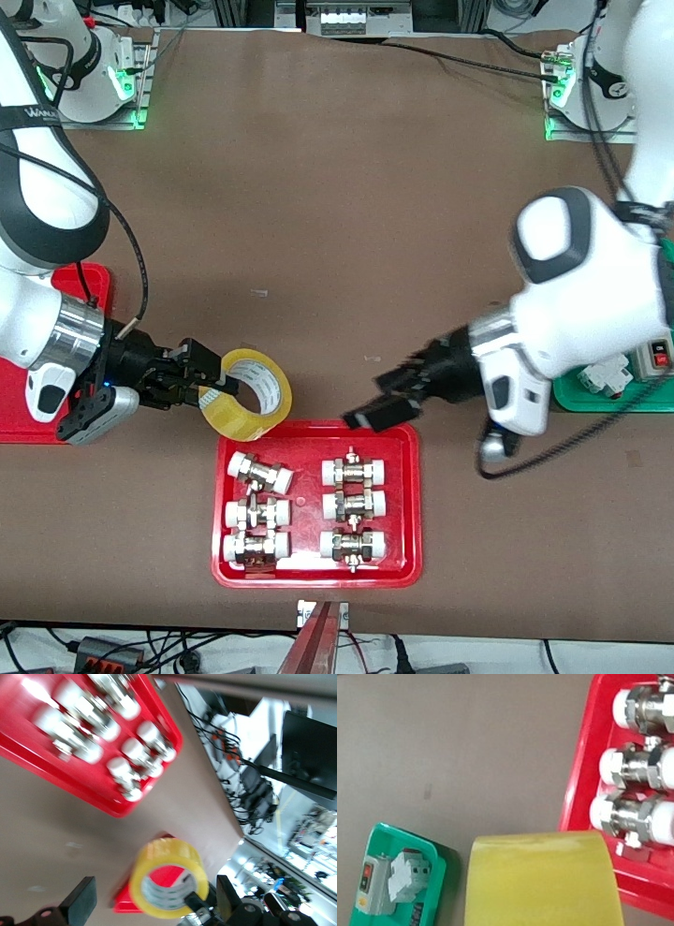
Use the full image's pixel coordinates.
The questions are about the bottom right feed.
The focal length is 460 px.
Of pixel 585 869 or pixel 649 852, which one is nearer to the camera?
pixel 585 869

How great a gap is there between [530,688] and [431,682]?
0.989ft

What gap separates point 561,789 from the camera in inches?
22.59

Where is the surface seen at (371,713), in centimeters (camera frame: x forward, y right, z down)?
(110.1, -29.6, -19.6)

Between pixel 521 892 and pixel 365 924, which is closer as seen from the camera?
pixel 521 892

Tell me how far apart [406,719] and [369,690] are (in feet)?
0.777

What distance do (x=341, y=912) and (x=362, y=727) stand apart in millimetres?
422

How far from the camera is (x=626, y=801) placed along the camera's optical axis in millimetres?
436

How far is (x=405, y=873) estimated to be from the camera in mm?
767

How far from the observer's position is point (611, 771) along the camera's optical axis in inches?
17.80

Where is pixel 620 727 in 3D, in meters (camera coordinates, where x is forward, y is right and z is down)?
(0.505, 0.131, -0.083)

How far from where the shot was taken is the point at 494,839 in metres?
0.182

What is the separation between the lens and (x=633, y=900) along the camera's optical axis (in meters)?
0.437

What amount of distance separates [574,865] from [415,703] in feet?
2.730

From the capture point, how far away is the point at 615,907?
0.476 feet

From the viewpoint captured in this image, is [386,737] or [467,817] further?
[386,737]

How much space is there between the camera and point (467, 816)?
725mm

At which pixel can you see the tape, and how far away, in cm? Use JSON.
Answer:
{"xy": [546, 907], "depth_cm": 14.8}
